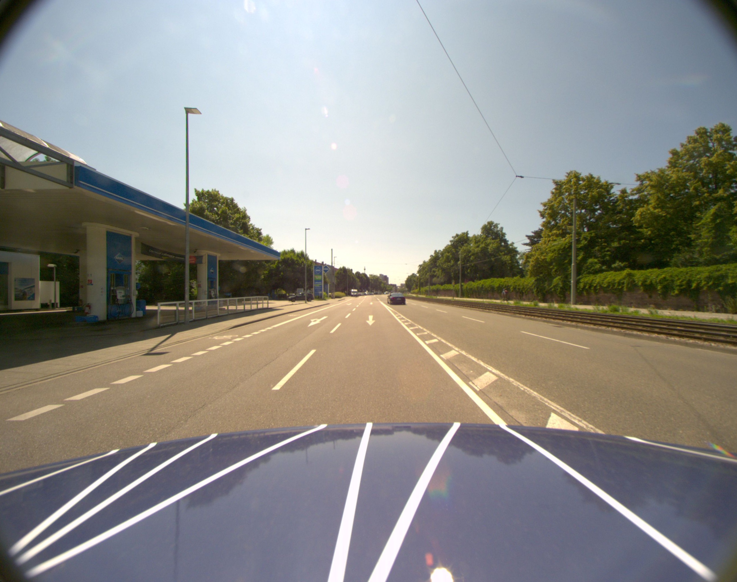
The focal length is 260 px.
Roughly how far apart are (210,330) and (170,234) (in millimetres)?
6185

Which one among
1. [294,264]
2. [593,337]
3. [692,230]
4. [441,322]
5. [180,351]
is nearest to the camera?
[180,351]

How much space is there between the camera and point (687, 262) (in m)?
18.5

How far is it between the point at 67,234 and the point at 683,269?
3818cm

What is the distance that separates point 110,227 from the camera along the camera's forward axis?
40.2 ft

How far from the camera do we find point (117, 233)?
1289 centimetres

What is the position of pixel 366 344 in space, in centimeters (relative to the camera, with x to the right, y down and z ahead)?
(-10, 161, 821)

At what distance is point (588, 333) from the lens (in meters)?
10.3

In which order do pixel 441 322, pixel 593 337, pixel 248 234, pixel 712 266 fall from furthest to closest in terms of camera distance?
1. pixel 248 234
2. pixel 712 266
3. pixel 441 322
4. pixel 593 337

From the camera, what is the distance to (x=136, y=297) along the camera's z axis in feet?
47.0

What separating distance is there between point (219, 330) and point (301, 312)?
10.6m

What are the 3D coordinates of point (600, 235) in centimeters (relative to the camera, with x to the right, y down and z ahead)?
(2340, -591, 2624)

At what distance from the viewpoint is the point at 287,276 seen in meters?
54.2

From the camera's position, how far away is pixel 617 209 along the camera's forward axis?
28.0 m

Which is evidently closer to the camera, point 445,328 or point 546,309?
point 445,328

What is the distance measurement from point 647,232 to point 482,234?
33.9 m

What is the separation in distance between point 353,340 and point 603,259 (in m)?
29.0

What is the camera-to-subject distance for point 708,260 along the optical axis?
17.1 meters

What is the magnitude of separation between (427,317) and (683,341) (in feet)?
33.4

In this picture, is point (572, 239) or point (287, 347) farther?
point (572, 239)

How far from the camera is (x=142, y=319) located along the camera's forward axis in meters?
14.1

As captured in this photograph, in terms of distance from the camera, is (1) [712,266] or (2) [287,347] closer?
(2) [287,347]

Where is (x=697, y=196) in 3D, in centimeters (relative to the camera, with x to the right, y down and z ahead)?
(2782, -826, 2202)
